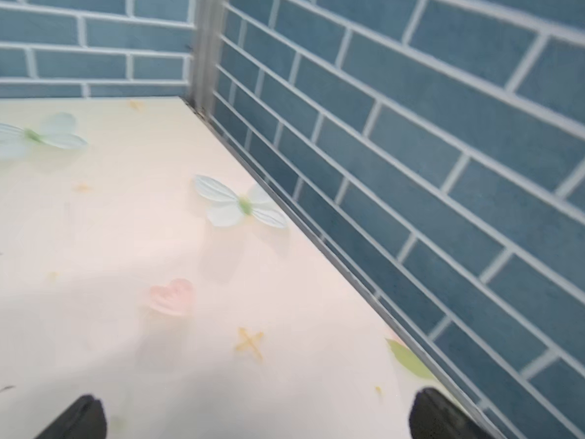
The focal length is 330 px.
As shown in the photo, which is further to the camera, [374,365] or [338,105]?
[338,105]

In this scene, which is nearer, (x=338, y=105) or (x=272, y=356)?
(x=272, y=356)

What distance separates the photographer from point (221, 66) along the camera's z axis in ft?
1.682

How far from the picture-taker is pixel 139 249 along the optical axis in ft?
0.878

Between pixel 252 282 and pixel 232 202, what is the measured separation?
106 mm

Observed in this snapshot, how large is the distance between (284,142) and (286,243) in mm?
166

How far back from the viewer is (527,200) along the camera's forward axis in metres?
0.268

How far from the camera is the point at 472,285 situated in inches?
12.11

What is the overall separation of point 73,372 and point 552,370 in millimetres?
335

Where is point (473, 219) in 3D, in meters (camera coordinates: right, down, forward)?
(0.147, -0.001, 0.299)

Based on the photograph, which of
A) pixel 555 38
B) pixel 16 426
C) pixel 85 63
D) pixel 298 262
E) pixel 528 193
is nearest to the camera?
pixel 16 426

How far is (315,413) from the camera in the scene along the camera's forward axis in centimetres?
22.5

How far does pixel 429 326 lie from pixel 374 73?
234 mm

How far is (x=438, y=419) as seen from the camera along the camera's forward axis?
8.9 centimetres

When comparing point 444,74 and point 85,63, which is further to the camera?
point 85,63

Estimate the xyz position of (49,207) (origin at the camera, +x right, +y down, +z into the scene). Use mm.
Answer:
(-215, -10, 265)

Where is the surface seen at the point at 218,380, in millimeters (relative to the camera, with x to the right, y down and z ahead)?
(-49, 98, 214)

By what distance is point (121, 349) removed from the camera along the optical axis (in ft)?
0.667

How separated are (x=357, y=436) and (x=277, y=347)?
0.072m

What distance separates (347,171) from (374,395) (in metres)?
0.217

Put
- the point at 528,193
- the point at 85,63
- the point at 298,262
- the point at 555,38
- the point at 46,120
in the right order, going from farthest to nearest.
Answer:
the point at 85,63, the point at 46,120, the point at 298,262, the point at 528,193, the point at 555,38

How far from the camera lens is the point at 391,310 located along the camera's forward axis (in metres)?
0.369

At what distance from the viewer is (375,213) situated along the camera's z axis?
369 mm
